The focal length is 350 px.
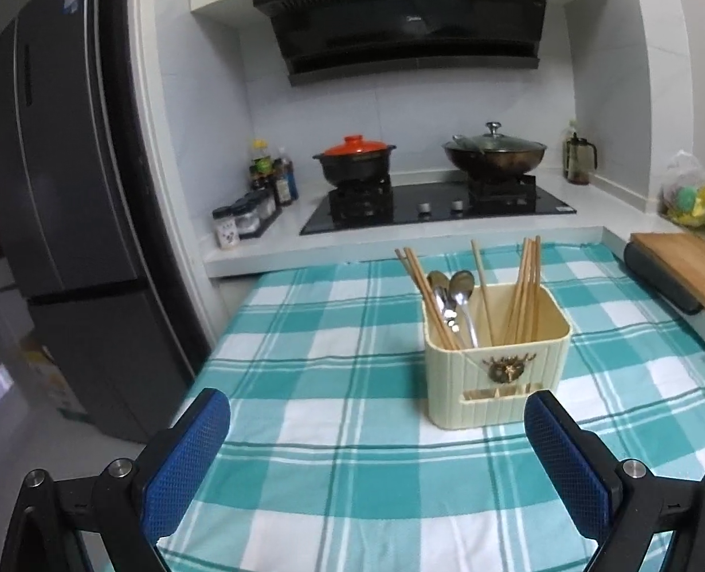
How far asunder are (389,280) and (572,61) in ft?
3.830

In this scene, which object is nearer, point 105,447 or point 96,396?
point 96,396

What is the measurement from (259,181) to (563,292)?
39.55 inches

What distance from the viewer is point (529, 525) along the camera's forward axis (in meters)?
0.254

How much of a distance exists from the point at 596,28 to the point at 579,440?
1.336 m

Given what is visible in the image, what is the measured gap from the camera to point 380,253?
82.1 centimetres

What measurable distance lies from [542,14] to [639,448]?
1210mm

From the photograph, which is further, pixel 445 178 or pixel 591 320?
pixel 445 178

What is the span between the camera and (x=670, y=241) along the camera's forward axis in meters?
0.535

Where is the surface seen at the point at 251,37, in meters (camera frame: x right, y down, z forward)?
(-0.400, -0.948, 1.071)

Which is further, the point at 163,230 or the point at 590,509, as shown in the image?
the point at 163,230

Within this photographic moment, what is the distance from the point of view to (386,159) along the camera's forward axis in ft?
3.268

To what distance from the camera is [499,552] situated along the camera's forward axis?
238 millimetres

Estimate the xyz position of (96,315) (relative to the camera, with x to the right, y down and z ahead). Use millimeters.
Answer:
(-853, 94, 946)

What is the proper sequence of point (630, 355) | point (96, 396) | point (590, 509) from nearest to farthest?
point (590, 509), point (630, 355), point (96, 396)

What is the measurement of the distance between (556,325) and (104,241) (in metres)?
1.054

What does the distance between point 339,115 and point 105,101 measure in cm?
83.0

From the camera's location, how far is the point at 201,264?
2.824ft

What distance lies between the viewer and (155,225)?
2.497 feet

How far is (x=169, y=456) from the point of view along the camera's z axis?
2.90 inches

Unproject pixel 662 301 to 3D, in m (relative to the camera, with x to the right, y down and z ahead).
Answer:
(0.609, 0.028, 0.500)

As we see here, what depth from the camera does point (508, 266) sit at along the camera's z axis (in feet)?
2.337

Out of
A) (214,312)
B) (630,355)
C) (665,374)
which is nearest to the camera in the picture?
(665,374)
